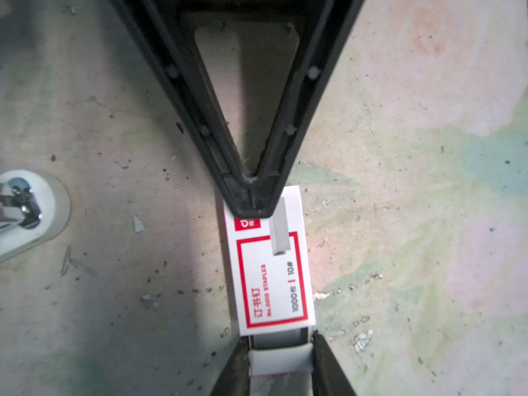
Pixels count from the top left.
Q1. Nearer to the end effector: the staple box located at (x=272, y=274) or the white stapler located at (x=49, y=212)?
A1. The staple box, it's closer.

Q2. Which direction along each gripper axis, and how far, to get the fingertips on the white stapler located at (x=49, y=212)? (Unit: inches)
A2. It's 3.6 inches left, 1.9 inches up and 0.8 inches forward.

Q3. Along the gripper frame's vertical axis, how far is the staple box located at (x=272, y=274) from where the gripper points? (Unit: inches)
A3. The TCP, moving up or down in the end effector's frame to center on the staple box located at (x=272, y=274), needs to go 1.1 inches up.

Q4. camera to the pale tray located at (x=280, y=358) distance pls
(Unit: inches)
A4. 3.4 inches.

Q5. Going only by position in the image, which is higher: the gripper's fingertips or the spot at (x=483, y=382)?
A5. The gripper's fingertips are higher in the image.

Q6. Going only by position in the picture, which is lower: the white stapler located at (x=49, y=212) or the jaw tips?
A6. In the picture, the jaw tips appear lower than the white stapler located at (x=49, y=212).

